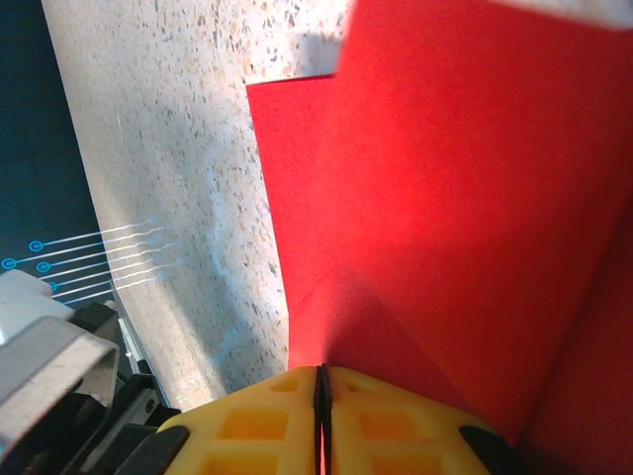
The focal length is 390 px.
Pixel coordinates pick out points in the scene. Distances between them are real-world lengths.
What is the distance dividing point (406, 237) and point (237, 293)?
0.319 ft

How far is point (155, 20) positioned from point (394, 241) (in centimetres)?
13.9

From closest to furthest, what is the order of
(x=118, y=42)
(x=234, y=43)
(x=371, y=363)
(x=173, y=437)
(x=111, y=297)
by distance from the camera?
(x=173, y=437) → (x=371, y=363) → (x=234, y=43) → (x=118, y=42) → (x=111, y=297)

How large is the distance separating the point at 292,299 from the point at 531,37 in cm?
7.6

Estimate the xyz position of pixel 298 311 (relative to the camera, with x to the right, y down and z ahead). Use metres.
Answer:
(-0.005, 0.018, 0.101)

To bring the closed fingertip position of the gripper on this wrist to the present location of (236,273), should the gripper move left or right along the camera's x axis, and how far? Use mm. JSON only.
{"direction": "left", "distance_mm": 31}

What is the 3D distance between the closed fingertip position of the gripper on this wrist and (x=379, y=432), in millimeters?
25

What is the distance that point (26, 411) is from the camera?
3.52 inches

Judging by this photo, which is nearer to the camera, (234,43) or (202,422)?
(202,422)

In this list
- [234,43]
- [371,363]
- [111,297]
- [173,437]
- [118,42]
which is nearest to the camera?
[173,437]

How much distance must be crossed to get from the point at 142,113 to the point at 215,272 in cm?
9.8

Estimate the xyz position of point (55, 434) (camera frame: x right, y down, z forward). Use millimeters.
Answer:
(-72, 53, 105)

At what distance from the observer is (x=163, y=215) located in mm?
217

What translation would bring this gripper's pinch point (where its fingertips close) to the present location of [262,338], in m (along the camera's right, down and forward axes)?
(-0.021, 0.001, 0.047)

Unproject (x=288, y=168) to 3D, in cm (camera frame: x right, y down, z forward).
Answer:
(-0.7, -1.6, 8.6)

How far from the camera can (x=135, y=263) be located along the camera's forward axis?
1.177 ft

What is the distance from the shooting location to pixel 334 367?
8.6 centimetres

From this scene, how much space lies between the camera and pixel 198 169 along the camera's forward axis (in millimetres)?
151

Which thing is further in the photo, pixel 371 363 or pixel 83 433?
pixel 83 433

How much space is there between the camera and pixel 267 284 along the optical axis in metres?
0.12

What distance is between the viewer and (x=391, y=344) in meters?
0.07

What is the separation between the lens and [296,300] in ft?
0.33

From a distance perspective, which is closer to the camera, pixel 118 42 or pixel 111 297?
pixel 118 42

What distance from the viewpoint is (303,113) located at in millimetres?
77

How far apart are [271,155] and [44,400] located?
0.264 ft

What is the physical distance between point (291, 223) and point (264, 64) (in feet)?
0.13

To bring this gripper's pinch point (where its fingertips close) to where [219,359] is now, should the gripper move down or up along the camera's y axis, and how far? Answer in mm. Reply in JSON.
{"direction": "down", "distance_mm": 26}
